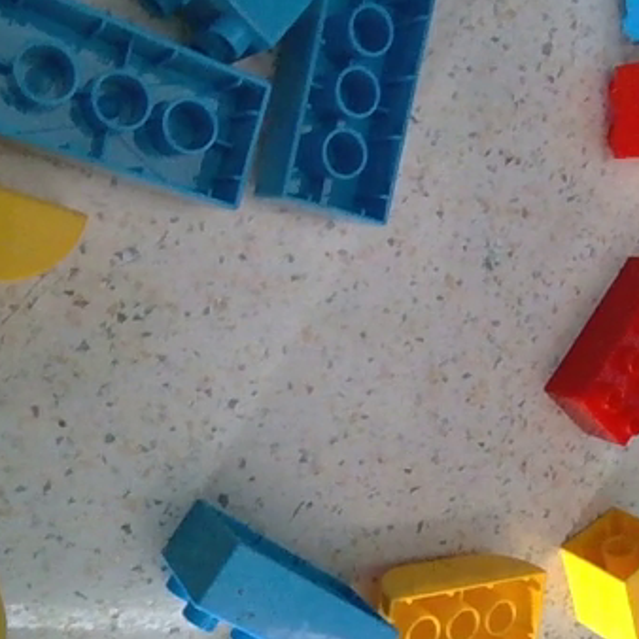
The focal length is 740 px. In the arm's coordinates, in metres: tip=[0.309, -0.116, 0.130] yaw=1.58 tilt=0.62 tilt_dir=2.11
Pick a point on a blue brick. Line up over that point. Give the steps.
Blue brick: at (276, 598)
Where the gripper would land: (127, 399)
Gap right in the image: about 0.028 m
Gap up in the image: about -0.049 m
Image right, in the arm's axes = (cos(yaw), sin(yaw)) = (cos(1.58), sin(1.58)) = (-0.009, 1.000)
Image up, in the arm's axes = (-sin(yaw), cos(yaw)) = (-1.000, -0.009)
Move = gap right * image right + gap up * image up = 0.028 * (-0.009, 1.000) + (-0.049) * (-1.000, -0.009) = (0.049, 0.028) m
New position = tip + move = (0.309, -0.116) + (0.049, 0.028) = (0.358, -0.088) m
Distance to move = sqrt(0.049^2 + 0.028^2) = 0.056 m
Lined up before the move (within 0.02 m)? 0.056 >= 0.02, so no
